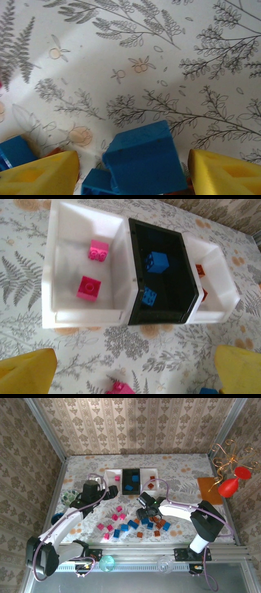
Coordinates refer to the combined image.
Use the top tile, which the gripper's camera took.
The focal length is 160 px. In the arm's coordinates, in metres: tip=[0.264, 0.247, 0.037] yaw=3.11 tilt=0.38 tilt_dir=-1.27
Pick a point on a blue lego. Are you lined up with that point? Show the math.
Blue lego: at (142, 160)
Going straight down, the gripper lands at: (133, 157)
Error right in the image: about 0.005 m
Error up in the image: about 0.002 m
Image right, in the arm's axes = (cos(yaw), sin(yaw)) = (cos(3.11), sin(3.11)) = (-1.000, 0.032)
Image up, in the arm's axes = (-sin(yaw), cos(yaw)) = (-0.032, -1.000)
Move = error right * image right + error up * image up = 0.005 * (-1.000, 0.032) + 0.002 * (-0.032, -1.000) = (-0.005, -0.002) m
Goal = tip + move = (0.264, 0.247) + (-0.005, -0.002) = (0.259, 0.245) m
Length of the move = sqrt((-0.005)^2 + (-0.002)^2) = 0.005 m
Lined up (within 0.02 m)? 0.005 < 0.02, so yes
